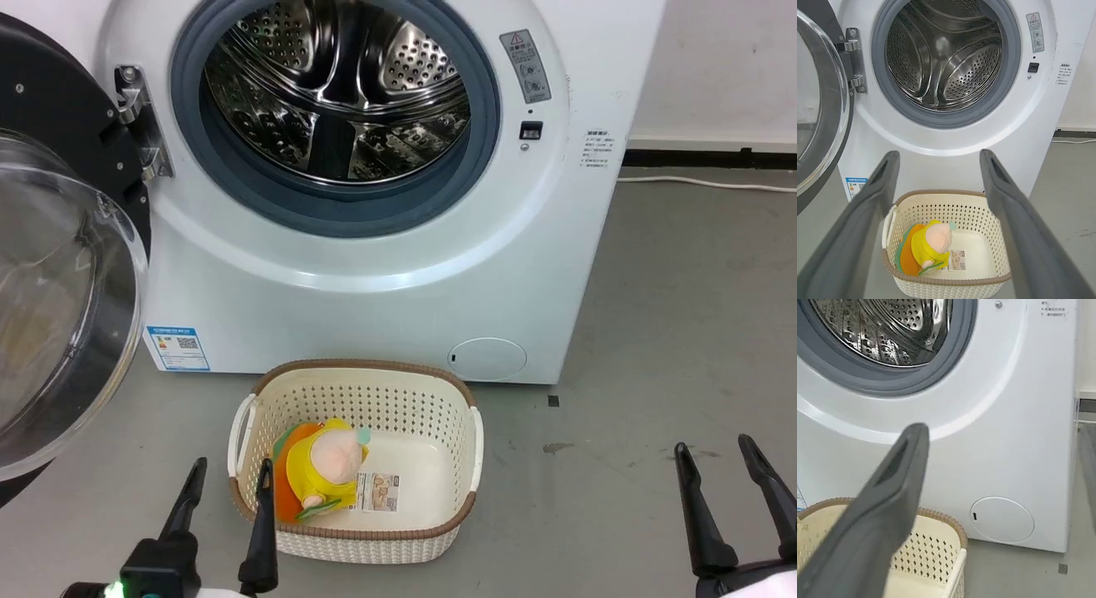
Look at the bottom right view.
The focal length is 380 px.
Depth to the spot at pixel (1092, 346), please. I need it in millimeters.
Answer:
Looks like 939 millimeters.
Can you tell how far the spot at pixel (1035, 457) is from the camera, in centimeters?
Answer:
That's 55.4 centimeters.
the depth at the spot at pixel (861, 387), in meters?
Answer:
The spot at pixel (861, 387) sits about 0.618 meters away.
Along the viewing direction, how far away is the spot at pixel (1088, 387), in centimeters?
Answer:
About 101.0 centimeters from the camera.
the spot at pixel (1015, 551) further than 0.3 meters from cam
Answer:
yep
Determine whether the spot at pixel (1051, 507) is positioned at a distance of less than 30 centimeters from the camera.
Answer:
nope
